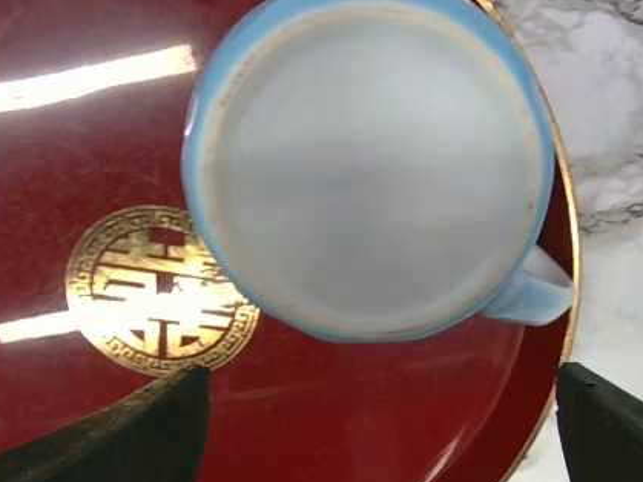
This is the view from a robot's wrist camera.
1. Switching sharp focus from the round gold emblem to the mug, should the focus distance move farther or nearer?
Nearer
2. Suppose a camera move to centre the round gold emblem is too small. Which side of centre will the round gold emblem still be on, right or left?
Left
3. Would choosing the mug be an error if the request was for whichever of the mug and the round gold emblem is further right in the image?
No
4. Comparing closeness to the camera, which of these claims is accurate: the round gold emblem is nearer or the mug is nearer?
The mug is nearer
5. If you crop this photo a little at a time from the top edge, which of the round gold emblem or the mug gets cut off first?
The mug
6. Is the right half of the image free of the part of the red plate @ (65, 283)?
Yes
